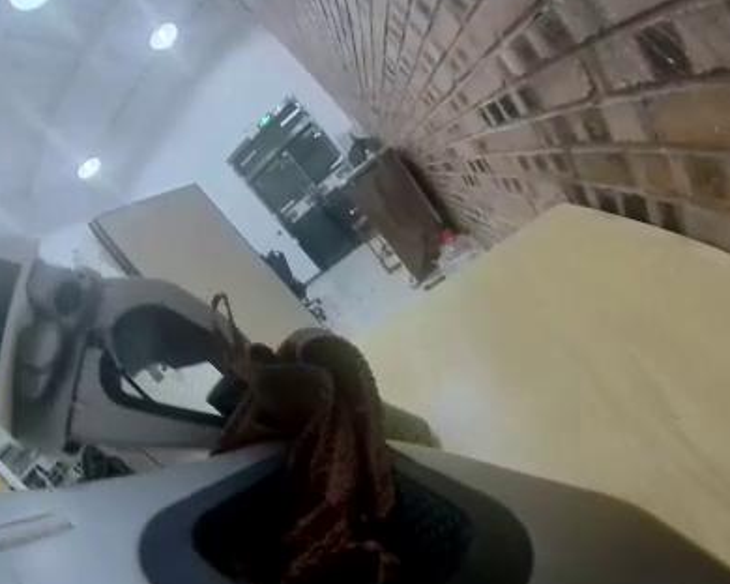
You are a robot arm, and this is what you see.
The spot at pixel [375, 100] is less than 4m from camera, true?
yes

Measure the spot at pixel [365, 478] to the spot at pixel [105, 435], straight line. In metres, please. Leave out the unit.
0.13

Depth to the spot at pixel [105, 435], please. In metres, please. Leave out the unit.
0.10

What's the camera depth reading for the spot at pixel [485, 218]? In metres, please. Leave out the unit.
1.15

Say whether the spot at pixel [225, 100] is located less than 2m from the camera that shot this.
no

